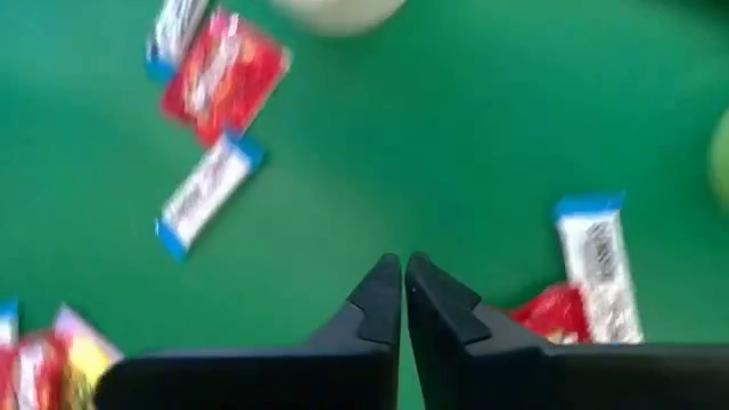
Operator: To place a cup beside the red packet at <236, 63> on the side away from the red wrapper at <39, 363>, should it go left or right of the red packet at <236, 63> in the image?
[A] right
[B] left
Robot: [A]
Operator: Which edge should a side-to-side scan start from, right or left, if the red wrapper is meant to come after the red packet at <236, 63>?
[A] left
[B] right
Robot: [B]
